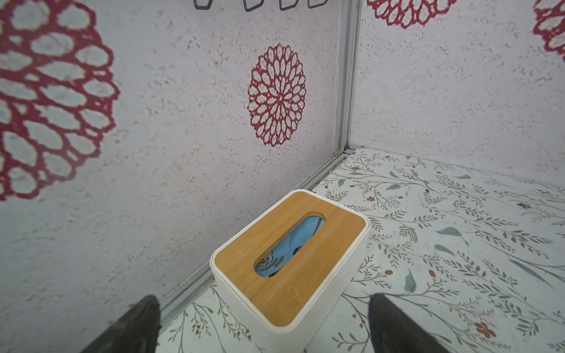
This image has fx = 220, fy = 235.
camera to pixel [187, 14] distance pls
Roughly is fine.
0.25 meters
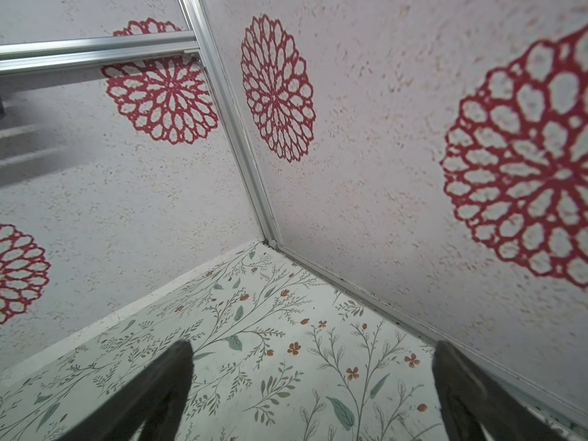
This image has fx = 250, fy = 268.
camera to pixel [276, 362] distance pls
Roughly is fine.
0.30 meters
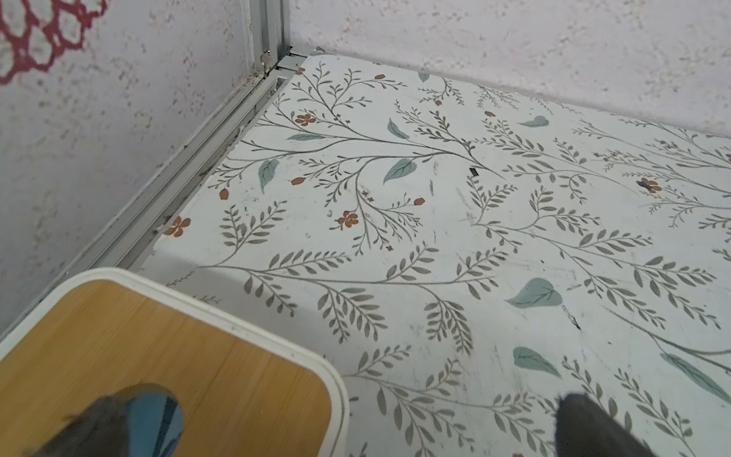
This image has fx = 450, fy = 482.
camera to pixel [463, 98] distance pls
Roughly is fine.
0.39 meters
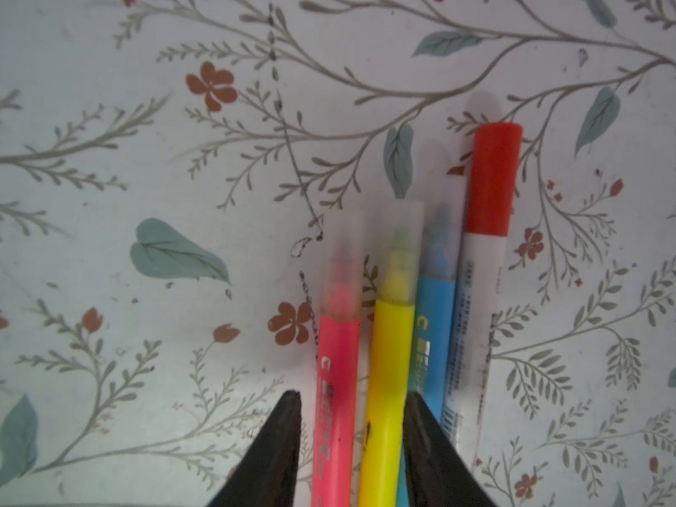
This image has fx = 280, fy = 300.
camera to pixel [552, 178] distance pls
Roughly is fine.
0.12 meters
